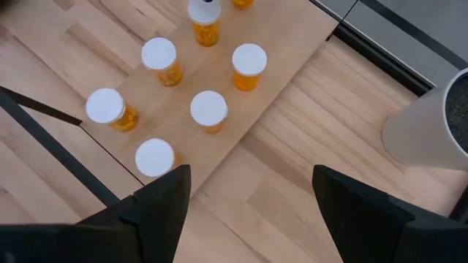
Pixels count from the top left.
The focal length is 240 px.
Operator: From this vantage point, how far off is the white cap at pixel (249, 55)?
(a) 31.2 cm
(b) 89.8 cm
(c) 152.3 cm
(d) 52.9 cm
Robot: (a)
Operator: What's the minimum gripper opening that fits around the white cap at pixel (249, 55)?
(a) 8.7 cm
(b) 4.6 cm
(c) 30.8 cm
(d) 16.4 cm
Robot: (b)
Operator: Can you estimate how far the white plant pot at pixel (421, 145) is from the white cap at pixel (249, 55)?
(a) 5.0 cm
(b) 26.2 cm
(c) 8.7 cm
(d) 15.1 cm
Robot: (b)
